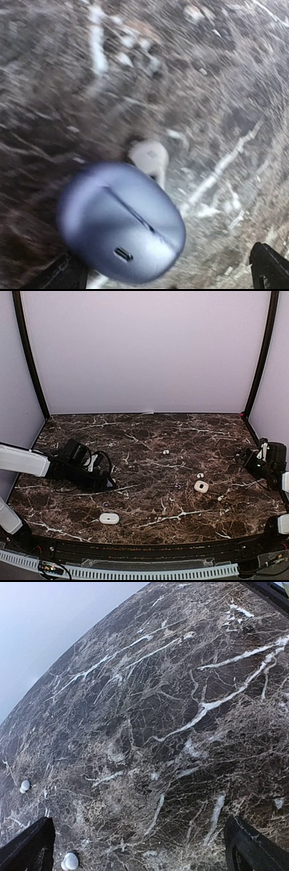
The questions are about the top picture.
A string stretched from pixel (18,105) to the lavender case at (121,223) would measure 7 centimeters.
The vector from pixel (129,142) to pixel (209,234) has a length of 9 centimeters.
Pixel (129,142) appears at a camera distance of 11 centimeters.
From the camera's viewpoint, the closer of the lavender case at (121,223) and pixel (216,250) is the lavender case at (121,223).
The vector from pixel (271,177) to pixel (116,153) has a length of 14 centimeters.
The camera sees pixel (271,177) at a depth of 17 centimeters.
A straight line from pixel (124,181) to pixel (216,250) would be 10 centimeters long.
